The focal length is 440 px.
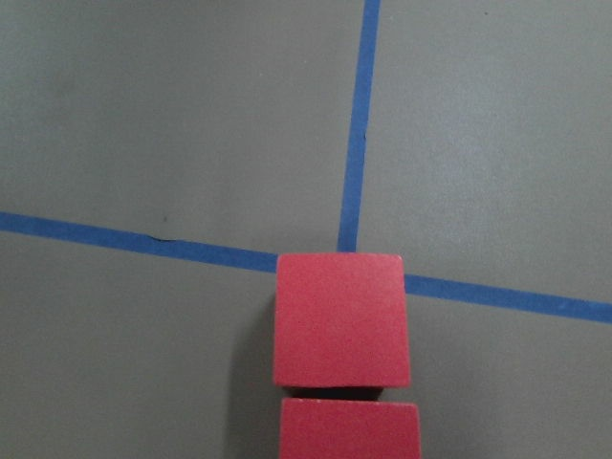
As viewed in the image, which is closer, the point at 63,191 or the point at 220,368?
the point at 220,368

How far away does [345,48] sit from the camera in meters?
0.274

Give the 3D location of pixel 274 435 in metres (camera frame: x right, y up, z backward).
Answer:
(-0.014, -0.093, -0.197)

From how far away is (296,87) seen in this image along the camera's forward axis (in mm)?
264

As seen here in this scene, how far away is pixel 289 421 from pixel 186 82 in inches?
7.91

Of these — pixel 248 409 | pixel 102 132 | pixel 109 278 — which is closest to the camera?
pixel 248 409

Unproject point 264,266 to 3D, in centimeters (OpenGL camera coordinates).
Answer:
(-2.1, -2.0, -22.5)

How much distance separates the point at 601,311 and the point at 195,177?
0.219m

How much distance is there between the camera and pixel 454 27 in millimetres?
281

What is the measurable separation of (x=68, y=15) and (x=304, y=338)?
0.263 metres

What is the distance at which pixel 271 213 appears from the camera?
9.24 inches

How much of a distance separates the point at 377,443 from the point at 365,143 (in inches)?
6.16

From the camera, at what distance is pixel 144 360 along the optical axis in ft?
0.685

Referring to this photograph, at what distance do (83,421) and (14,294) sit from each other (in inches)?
2.89

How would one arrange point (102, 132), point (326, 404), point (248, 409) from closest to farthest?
point (326, 404)
point (248, 409)
point (102, 132)

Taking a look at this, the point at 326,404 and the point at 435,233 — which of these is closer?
the point at 326,404

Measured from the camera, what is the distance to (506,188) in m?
0.240

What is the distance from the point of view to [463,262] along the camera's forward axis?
22.6cm

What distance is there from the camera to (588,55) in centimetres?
27.3

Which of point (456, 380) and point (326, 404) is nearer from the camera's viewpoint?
point (326, 404)

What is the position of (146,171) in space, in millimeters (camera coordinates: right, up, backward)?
(-88, 31, -243)

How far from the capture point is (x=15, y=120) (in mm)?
255

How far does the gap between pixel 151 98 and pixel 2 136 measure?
0.284ft
